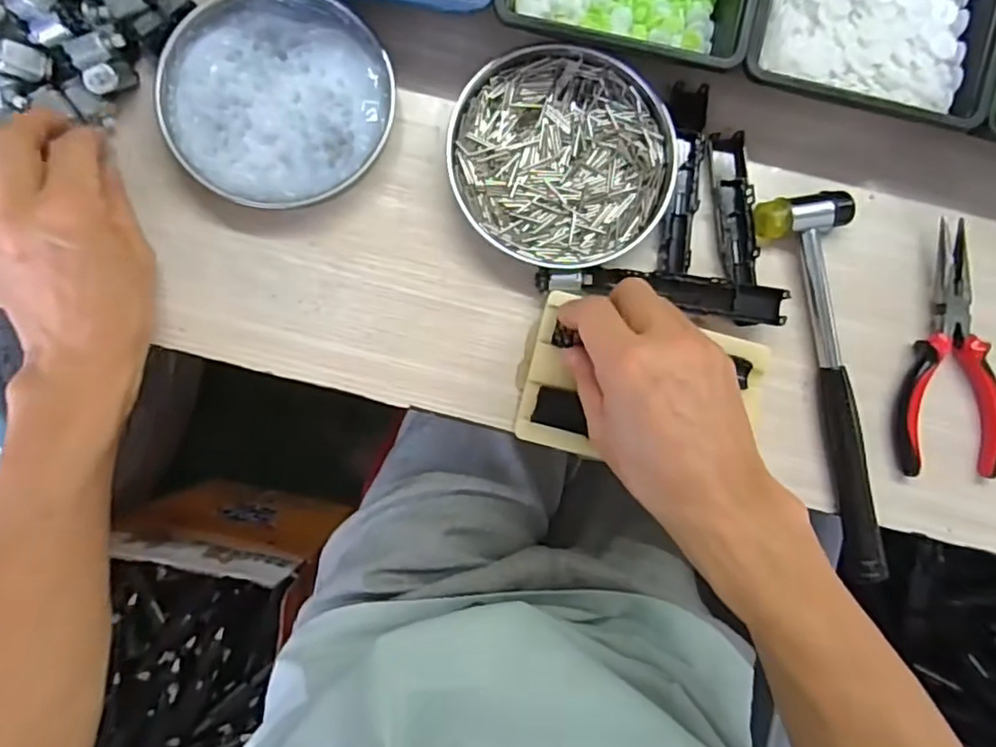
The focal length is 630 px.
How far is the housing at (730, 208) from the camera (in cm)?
39.9
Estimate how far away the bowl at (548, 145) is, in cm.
38.8
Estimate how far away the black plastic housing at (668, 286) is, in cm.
38.2
